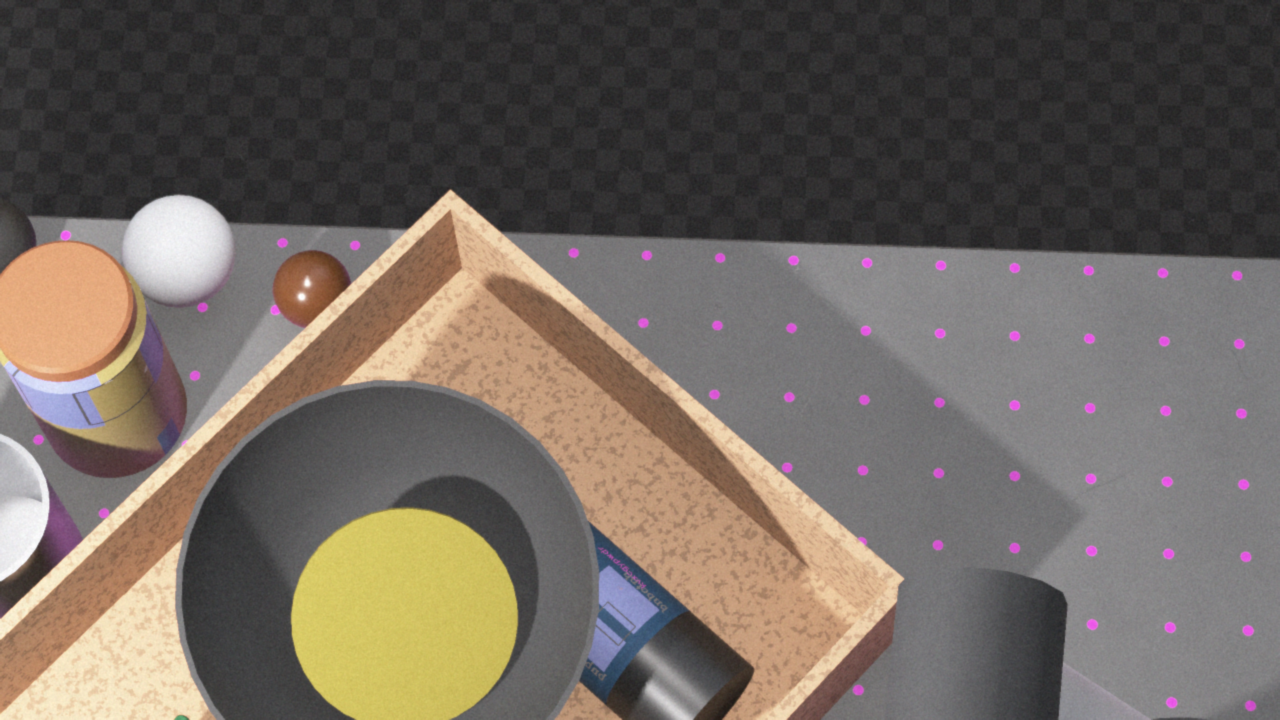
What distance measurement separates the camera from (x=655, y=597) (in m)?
1.38

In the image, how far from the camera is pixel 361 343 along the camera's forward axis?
146.6 cm

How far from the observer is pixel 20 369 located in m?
1.35

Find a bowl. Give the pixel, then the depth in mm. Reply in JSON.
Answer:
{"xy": [354, 477], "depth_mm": 1386}

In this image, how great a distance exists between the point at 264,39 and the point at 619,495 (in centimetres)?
111.9

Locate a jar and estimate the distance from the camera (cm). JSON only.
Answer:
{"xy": [89, 359], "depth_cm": 134.1}

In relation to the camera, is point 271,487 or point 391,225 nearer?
point 271,487

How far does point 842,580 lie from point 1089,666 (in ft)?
0.42

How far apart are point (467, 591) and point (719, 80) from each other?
1.16 meters

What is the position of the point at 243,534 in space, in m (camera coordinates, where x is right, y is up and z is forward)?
(-0.184, -0.081, 1.365)

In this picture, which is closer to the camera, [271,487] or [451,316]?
[271,487]

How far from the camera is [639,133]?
7.998ft

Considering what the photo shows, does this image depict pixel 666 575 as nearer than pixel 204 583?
No

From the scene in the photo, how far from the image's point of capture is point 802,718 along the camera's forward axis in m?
1.37

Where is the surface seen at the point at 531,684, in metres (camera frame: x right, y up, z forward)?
(-0.050, -0.150, 1.355)

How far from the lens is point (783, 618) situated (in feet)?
4.70

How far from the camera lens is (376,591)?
1351mm

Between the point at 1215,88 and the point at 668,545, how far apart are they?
1.14 meters

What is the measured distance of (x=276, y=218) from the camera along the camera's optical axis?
7.927 feet
